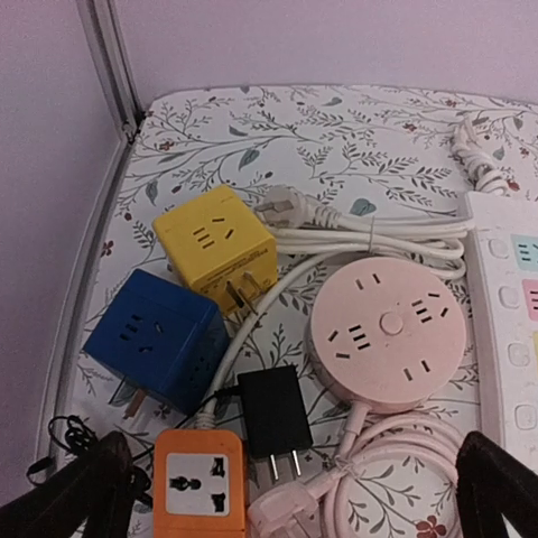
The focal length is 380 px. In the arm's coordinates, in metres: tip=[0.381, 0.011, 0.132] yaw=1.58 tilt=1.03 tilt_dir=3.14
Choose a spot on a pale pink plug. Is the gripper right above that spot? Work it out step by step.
Pale pink plug: at (291, 503)
Where the gripper would land: (291, 477)
Gap right in the picture ≈ 0.000 m
Gap up in the picture ≈ -0.015 m
Picture right, in the arm's axes = (cos(yaw), sin(yaw)) = (cos(1.58), sin(1.58)) = (-0.009, 1.000)
Picture up, in the arm's axes = (-sin(yaw), cos(yaw)) = (-1.000, -0.009)
Move = gap right * picture right + gap up * picture up = 0.000 * (-0.009, 1.000) + (-0.015) * (-1.000, -0.009) = (0.015, 0.000) m
New position = tip + move = (0.381, 0.011) + (0.015, 0.000) = (0.396, 0.011) m
Length of the move = sqrt(0.015^2 + 0.000^2) = 0.015 m
Lined up (within 0.02 m)? 0.015 < 0.02, so yes
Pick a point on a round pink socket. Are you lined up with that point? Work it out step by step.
Round pink socket: at (389, 330)
Where the gripper would land: (291, 477)
Gap right in the picture ≈ 0.059 m
Gap up in the picture ≈ 0.083 m
Picture right, in the arm's axes = (cos(yaw), sin(yaw)) = (cos(1.58), sin(1.58)) = (-0.009, 1.000)
Picture up, in the arm's axes = (-sin(yaw), cos(yaw)) = (-1.000, -0.009)
Move = gap right * picture right + gap up * picture up = 0.059 * (-0.009, 1.000) + 0.083 * (-1.000, -0.009) = (-0.084, 0.058) m
New position = tip + move = (0.381, 0.011) + (-0.084, 0.058) = (0.297, 0.069) m
Length of the move = sqrt((-0.084)^2 + 0.058^2) = 0.102 m
Lined up (within 0.02 m)? 0.102 >= 0.02, so no
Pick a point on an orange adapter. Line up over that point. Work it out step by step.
Orange adapter: at (198, 484)
Where the gripper would land: (291, 477)
Gap right in the picture ≈ -0.048 m
Gap up in the picture ≈ -0.008 m
Picture right, in the arm's axes = (cos(yaw), sin(yaw)) = (cos(1.58), sin(1.58)) = (-0.009, 1.000)
Picture up, in the arm's axes = (-sin(yaw), cos(yaw)) = (-1.000, -0.009)
Move = gap right * picture right + gap up * picture up = -0.048 * (-0.009, 1.000) + (-0.008) * (-1.000, -0.009) = (0.008, -0.048) m
New position = tip + move = (0.381, 0.011) + (0.008, -0.048) = (0.389, -0.037) m
Length of the move = sqrt(0.008^2 + (-0.048)^2) = 0.049 m
Lined up before moving (within 0.02 m)? 0.049 >= 0.02, so no
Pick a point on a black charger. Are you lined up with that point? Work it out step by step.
Black charger: at (276, 413)
Where the gripper would land: (291, 477)
Gap right in the picture ≈ -0.009 m
Gap up in the picture ≈ 0.036 m
Picture right, in the arm's axes = (cos(yaw), sin(yaw)) = (cos(1.58), sin(1.58)) = (-0.009, 1.000)
Picture up, in the arm's axes = (-sin(yaw), cos(yaw)) = (-1.000, -0.009)
Move = gap right * picture right + gap up * picture up = -0.009 * (-0.009, 1.000) + 0.036 * (-1.000, -0.009) = (-0.036, -0.009) m
New position = tip + move = (0.381, 0.011) + (-0.036, -0.009) = (0.345, 0.002) m
Length of the move = sqrt((-0.036)^2 + (-0.009)^2) = 0.037 m
Lined up (within 0.02 m)? 0.037 >= 0.02, so no
